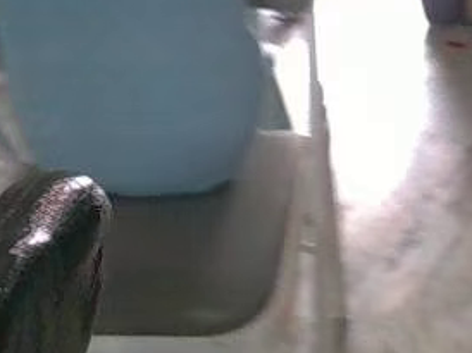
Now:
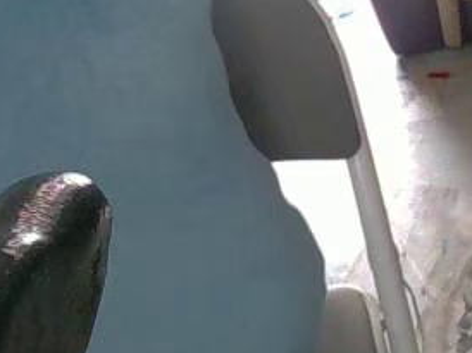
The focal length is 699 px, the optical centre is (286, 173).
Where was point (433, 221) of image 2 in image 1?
[412, 155]
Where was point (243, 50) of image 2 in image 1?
out of view
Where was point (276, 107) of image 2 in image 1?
out of view
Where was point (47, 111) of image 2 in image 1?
out of view
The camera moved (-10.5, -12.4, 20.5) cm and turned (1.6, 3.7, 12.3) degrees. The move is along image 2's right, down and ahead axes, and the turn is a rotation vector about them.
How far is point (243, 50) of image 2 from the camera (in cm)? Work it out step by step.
Same point in image 1: out of view, so can't triangulate
Estimated depth ≈ 48.9 cm
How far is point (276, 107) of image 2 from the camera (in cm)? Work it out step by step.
Same point in image 1: out of view, so can't triangulate
Estimated depth ≈ 49.1 cm
